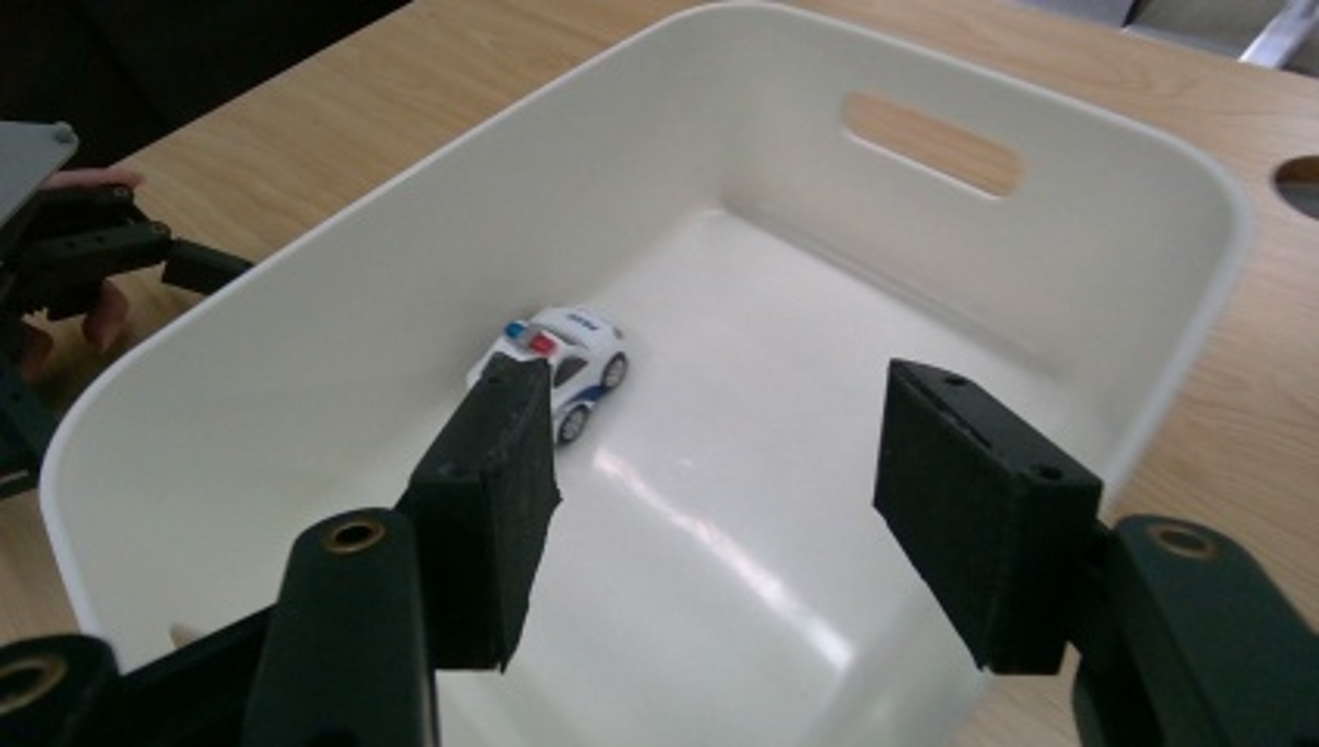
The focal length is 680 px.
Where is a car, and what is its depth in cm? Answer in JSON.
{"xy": [564, 334], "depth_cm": 26.0}
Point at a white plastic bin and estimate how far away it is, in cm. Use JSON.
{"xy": [676, 194], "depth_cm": 30.0}
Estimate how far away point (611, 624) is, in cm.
21.7
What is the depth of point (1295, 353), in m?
0.249
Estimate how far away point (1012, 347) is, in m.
0.256
